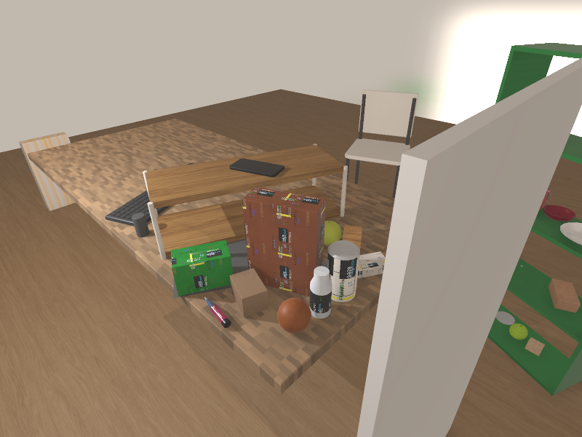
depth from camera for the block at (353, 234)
902 millimetres

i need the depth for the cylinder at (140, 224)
966 millimetres

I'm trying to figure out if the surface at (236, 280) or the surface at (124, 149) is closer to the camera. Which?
the surface at (236, 280)

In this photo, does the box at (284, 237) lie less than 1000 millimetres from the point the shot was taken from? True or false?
true

